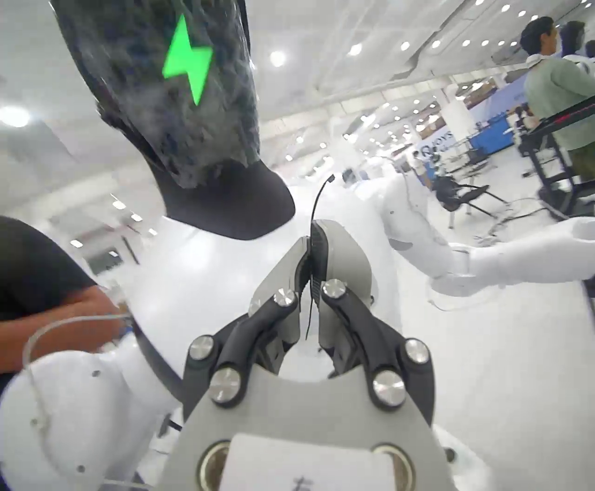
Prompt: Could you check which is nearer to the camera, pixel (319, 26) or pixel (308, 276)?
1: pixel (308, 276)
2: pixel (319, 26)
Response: 1

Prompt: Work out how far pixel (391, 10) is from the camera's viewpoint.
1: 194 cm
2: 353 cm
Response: 2

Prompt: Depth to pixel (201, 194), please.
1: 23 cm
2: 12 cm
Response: 1

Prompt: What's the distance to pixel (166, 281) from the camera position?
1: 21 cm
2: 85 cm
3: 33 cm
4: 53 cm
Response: 1

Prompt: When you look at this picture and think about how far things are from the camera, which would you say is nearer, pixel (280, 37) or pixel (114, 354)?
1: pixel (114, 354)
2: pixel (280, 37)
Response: 1

